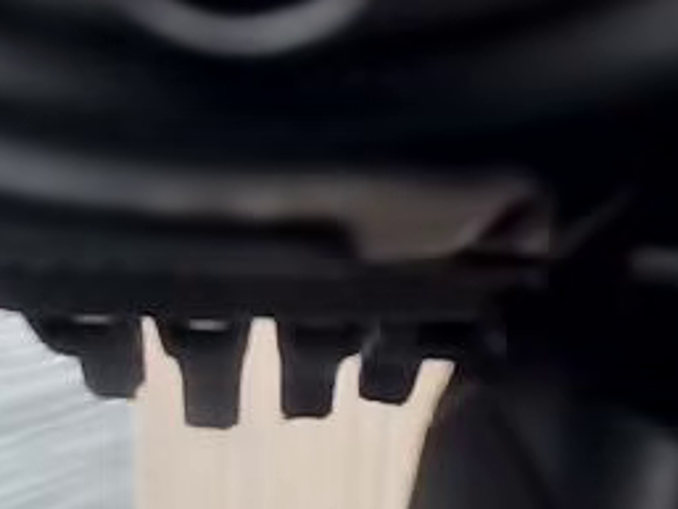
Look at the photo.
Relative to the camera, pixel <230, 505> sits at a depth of 809 mm.
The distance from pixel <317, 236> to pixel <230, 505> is 813 mm.
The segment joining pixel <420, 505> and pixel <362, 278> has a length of 20 mm.
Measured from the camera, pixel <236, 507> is 801 mm away.
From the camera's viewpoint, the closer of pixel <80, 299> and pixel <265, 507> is pixel <80, 299>.
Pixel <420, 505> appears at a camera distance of 60 mm.
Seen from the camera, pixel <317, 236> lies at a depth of 50 mm.
